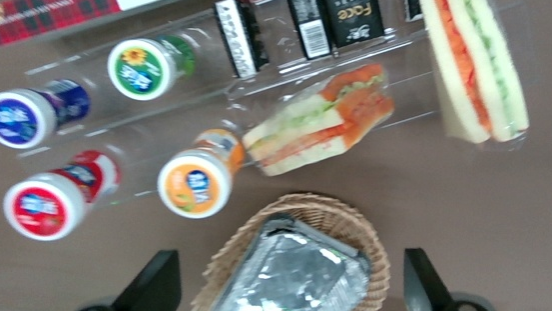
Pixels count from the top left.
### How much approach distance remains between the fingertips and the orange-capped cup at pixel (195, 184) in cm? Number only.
14.7

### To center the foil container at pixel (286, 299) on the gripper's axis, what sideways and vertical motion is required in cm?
left by 3.6, down by 23.1

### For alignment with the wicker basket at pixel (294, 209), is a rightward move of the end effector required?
No.

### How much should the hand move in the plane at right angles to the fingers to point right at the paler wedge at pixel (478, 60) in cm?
right by 13.0, up by 8.1

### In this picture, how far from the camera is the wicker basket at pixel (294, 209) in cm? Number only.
50.8

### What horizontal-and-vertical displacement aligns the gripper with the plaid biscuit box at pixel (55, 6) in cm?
left by 25.8, up by 13.8

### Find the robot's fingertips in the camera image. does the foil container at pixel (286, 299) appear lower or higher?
Lower.

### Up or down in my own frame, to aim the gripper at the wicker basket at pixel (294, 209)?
down

